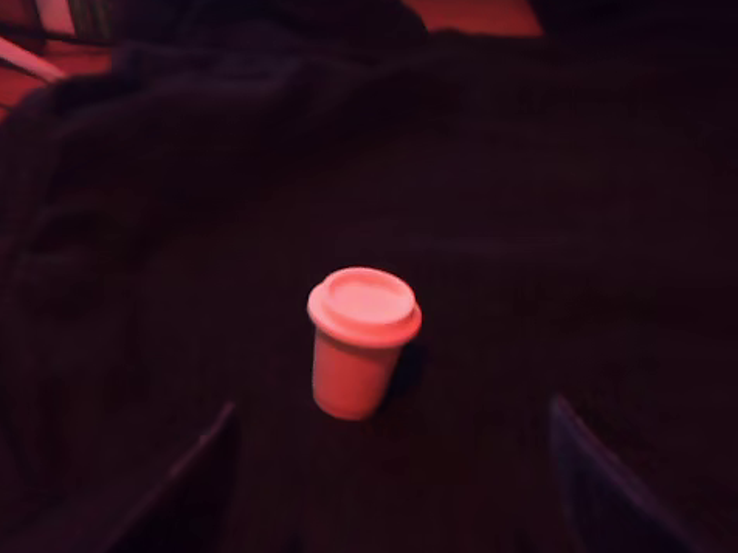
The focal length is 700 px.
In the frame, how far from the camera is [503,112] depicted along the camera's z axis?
1.225ft

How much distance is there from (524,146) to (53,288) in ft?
0.76

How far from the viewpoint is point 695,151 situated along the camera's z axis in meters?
0.36

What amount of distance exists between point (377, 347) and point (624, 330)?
0.355ft

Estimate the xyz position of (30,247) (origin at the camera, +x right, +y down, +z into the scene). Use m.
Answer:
(-0.122, -0.011, 0.253)

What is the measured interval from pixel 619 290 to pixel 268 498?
16.2cm

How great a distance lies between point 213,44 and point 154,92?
0.302ft

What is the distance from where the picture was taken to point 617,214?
321mm

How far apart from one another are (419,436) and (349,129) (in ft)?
0.55

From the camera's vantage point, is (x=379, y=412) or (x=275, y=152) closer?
(x=379, y=412)

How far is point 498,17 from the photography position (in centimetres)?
49.8

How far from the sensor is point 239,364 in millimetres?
250

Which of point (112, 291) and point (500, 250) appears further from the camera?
point (500, 250)

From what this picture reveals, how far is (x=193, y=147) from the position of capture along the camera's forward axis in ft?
0.98

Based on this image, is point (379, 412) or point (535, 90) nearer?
point (379, 412)

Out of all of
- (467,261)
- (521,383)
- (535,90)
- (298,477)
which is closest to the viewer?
(298,477)

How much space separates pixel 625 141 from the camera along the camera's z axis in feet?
1.19

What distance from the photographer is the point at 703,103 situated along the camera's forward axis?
1.276 feet

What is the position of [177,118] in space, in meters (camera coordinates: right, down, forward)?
(-0.082, -0.068, 0.299)

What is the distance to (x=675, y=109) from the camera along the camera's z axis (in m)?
0.38

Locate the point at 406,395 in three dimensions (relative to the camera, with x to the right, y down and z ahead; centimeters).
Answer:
(1.3, 4.2, 24.4)

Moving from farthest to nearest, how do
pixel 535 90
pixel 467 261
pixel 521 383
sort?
1. pixel 535 90
2. pixel 467 261
3. pixel 521 383

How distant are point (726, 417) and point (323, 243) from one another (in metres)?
0.17
